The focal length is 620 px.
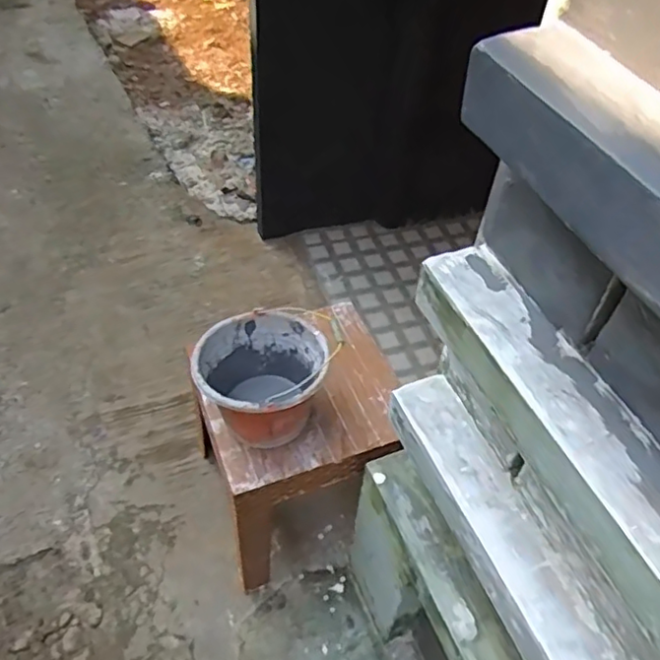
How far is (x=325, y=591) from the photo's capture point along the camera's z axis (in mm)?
1571

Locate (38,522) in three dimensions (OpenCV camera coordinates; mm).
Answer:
(-788, 522, 1680)

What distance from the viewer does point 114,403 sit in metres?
1.95

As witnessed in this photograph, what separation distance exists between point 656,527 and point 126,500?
150.3 cm

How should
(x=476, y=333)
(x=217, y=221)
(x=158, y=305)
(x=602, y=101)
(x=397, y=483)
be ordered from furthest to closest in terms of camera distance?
(x=217, y=221), (x=158, y=305), (x=397, y=483), (x=476, y=333), (x=602, y=101)

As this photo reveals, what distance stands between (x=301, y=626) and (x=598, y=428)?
44.74 inches

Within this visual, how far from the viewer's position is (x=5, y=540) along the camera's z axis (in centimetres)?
164.3

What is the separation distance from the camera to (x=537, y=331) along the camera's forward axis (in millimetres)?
710

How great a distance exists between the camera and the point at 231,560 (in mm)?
1627

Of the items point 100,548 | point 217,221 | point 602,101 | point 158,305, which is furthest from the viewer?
point 217,221

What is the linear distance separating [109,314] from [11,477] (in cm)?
64.9

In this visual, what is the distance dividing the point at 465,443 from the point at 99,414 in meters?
1.37

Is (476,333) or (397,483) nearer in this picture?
(476,333)

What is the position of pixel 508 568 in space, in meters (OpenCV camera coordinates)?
(0.238, 0.318, 0.827)

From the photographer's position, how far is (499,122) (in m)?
0.57

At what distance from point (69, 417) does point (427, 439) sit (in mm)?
1368

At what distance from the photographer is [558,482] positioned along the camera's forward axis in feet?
2.11

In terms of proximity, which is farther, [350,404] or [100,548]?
[100,548]

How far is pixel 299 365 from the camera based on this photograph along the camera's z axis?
1428 millimetres

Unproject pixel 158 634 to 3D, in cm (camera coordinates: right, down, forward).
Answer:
(-42.2, 74.9, 152.4)

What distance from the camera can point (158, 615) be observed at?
1551 mm

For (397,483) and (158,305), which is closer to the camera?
(397,483)

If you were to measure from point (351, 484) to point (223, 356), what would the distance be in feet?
2.01
